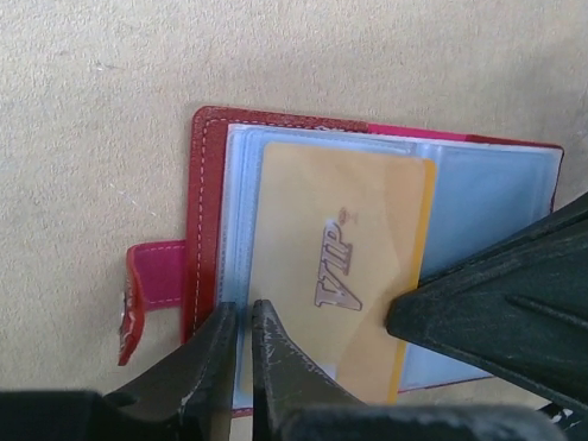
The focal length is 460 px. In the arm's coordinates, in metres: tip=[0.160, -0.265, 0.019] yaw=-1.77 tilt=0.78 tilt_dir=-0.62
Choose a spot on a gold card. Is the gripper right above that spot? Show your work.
Gold card: pixel (343, 214)
Going straight down, the gripper lands at: (234, 303)
Gap right in the image ≈ 0.034 m
Gap up in the image ≈ 0.030 m
Image right, in the arm's axes = (cos(yaw), sin(yaw)) = (cos(-1.77), sin(-1.77)) = (-0.198, -0.980)
Image up, in the arm's axes = (-sin(yaw), cos(yaw)) = (0.980, -0.198)
Move = gap right × image right + gap up × image up = 0.034 × (-0.198, -0.980) + 0.030 × (0.980, -0.198) = (0.023, -0.039) m
Target = tip + move = (0.160, -0.265) + (0.023, -0.039) = (0.183, -0.304) m
Distance to move = √(0.023² + (-0.039)²) = 0.045 m
Lined up (within 0.02 m)? 0.045 ≥ 0.02, so no
